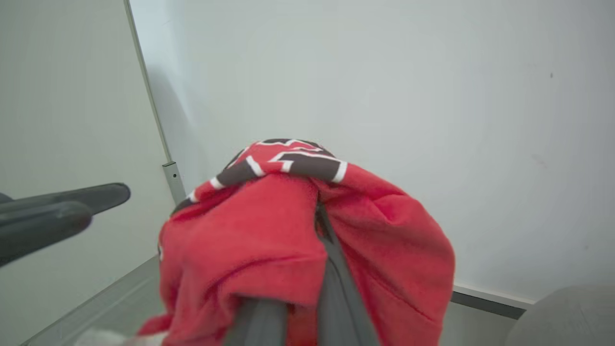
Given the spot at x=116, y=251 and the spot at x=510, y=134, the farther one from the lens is the spot at x=116, y=251.
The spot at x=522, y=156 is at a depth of 460 millimeters.
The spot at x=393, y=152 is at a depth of 584 millimeters.
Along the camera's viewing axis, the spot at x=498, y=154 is 480 millimeters out.
